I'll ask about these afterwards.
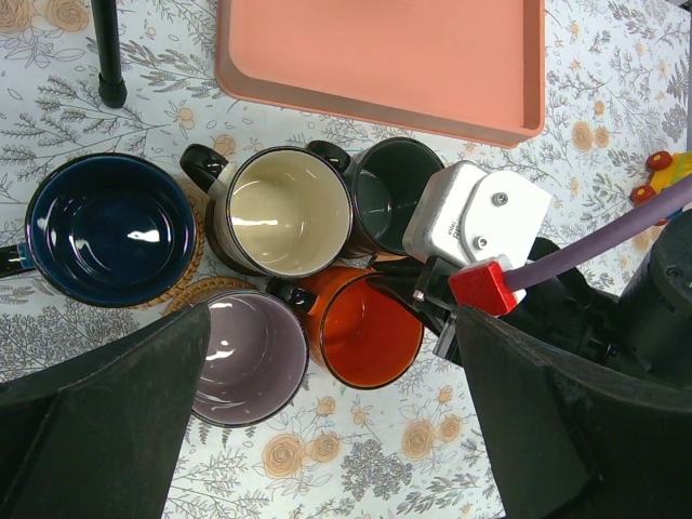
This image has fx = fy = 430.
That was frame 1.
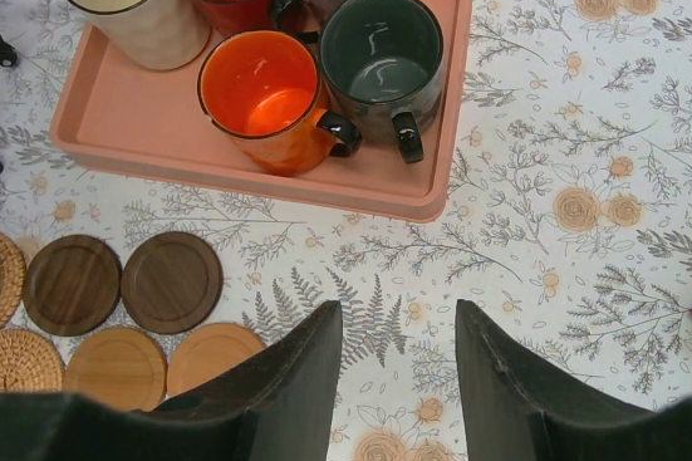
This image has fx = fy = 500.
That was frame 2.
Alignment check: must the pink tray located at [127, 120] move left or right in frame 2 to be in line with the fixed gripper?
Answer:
Right.
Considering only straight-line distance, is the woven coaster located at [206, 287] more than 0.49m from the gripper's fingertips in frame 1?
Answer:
No.
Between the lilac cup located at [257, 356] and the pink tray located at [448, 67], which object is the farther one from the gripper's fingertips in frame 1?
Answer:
The pink tray.
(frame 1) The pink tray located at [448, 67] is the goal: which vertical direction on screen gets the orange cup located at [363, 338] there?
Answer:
Up.
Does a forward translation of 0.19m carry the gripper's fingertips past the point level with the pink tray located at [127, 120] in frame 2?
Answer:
No.
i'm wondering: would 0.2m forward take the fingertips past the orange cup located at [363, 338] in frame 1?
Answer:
Yes.
